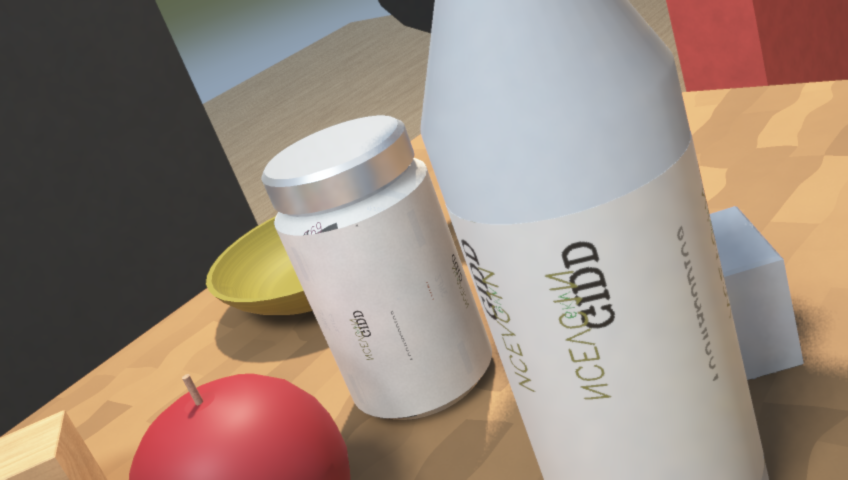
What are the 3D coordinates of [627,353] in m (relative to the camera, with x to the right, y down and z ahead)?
(0.047, 0.026, 0.208)

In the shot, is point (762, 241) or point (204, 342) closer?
point (762, 241)

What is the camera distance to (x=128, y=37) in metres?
0.87

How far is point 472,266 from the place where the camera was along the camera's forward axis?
0.22m

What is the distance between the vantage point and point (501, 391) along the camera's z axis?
0.34 m

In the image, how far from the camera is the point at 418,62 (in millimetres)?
4577

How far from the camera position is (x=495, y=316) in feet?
0.73

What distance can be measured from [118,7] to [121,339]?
32.3 cm

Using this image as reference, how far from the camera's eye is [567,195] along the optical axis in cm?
19.2

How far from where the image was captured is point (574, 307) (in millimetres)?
204

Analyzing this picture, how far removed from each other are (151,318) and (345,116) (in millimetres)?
3275

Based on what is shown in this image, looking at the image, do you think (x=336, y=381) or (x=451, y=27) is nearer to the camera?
(x=451, y=27)

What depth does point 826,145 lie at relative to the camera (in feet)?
1.43

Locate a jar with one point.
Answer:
(379,267)

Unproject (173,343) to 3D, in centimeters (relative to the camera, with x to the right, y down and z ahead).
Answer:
(-13.6, 5.6, 48.4)

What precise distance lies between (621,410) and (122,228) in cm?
74.4

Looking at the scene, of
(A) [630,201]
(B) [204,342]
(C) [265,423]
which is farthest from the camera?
(B) [204,342]

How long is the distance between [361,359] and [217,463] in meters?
0.08
